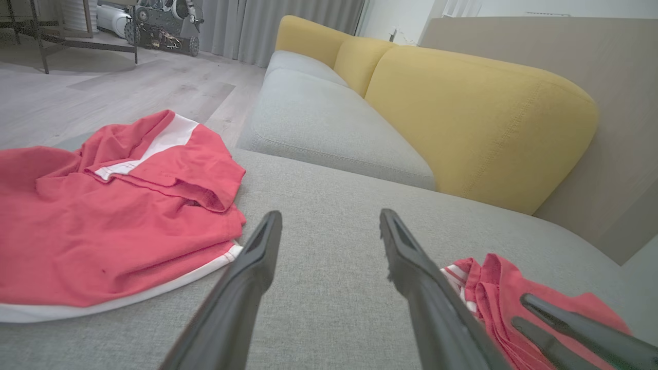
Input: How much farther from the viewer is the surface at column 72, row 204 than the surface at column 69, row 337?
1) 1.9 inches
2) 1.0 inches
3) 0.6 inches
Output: 1
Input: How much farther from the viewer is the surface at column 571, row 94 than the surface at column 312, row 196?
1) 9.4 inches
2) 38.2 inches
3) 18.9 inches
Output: 1
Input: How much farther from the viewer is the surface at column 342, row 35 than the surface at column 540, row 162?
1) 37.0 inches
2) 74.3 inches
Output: 2
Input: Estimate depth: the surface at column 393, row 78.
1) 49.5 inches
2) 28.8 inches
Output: 1
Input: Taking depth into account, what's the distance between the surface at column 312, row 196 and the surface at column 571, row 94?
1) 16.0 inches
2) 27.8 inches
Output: 2
